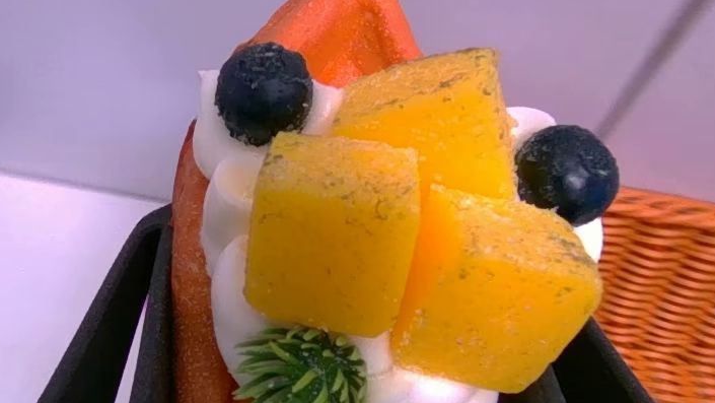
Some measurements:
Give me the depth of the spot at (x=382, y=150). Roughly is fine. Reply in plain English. The z-distance from the camera to the spot at (x=382, y=150) is 8 centimeters.
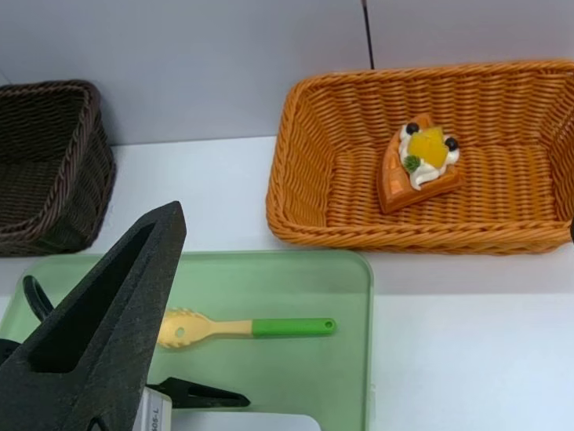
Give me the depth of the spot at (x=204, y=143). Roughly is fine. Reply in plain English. The z-distance from the camera to the spot at (x=204, y=143) is 64 centimeters.
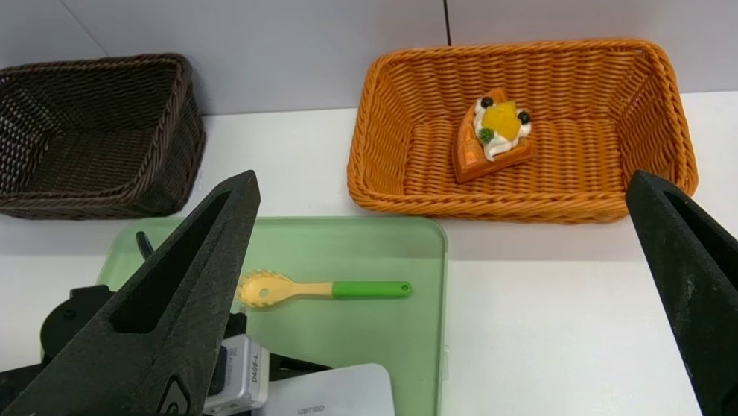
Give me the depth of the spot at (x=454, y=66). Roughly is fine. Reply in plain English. The z-distance from the camera to the spot at (x=454, y=66) is 51 centimeters.
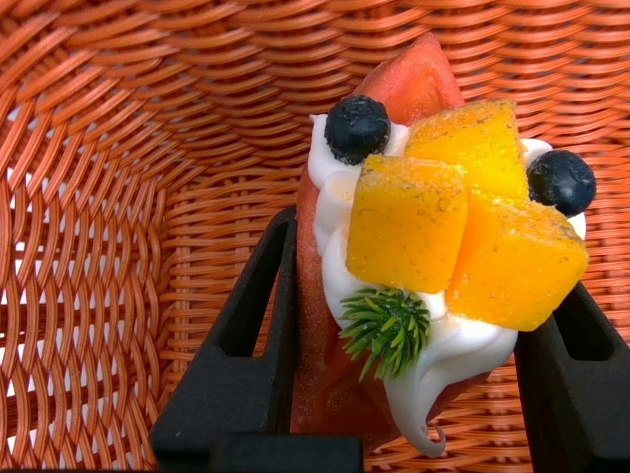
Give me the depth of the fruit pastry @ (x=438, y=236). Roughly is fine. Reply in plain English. The z-distance from the camera to the fruit pastry @ (x=438, y=236) is 8 centimeters.
